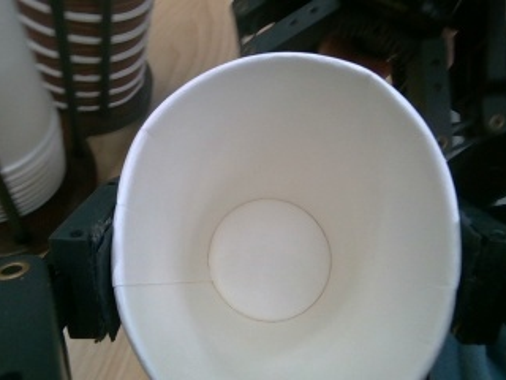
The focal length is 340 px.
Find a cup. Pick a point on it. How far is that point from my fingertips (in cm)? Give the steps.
Where the fingertips would meet: pixel (261, 196), depth: about 11.2 cm
Cup: pixel (282, 238), depth: about 10.6 cm
Ahead = object depth - fingertip depth = 10.6 - 11.2 = -0.6 cm
Right of the fingertips: about 0.6 cm
Down from the fingertips: about 1.3 cm
Distance = sqrt(ahead^2 + right^2 + down^2) = sqrt((-0.6)^2 + 0.6^2 + 1.3^2) = 1.6 cm
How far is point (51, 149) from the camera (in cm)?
18.3
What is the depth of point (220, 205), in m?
0.101
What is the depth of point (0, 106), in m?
0.140
